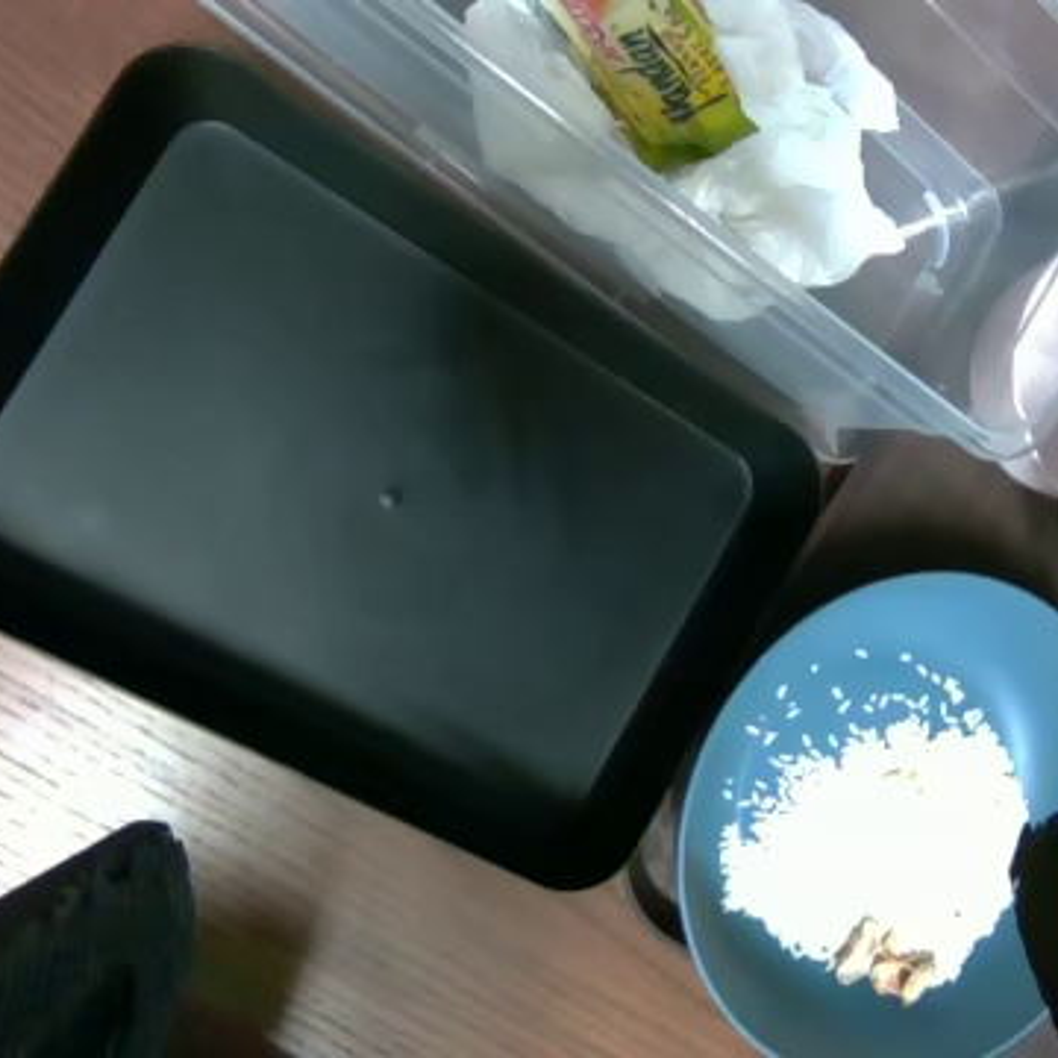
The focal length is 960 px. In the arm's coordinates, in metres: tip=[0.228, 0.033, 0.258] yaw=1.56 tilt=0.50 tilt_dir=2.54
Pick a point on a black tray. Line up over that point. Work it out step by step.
Black tray: at (357, 504)
Spot straight below the gripper: (385, 586)
Error right in the image ≈ -0.010 m
Error up in the image ≈ 0.030 m
Image right, in the arm's axes = (cos(yaw), sin(yaw)) = (cos(1.56), sin(1.56)) = (0.011, 1.000)
Image up, in the arm's axes = (-sin(yaw), cos(yaw)) = (-1.000, 0.011)
Move = error right × image right + error up × image up = -0.010 × (0.011, 1.000) + 0.030 × (-1.000, 0.011) = (-0.030, -0.010) m
Target = tip + move = (0.228, 0.033) + (-0.030, -0.010) = (0.198, 0.023) m
Distance to move = √((-0.030)² + (-0.010)²) = 0.032 m
Lined up already (within 0.02 m)? 0.032 ≥ 0.02, so no
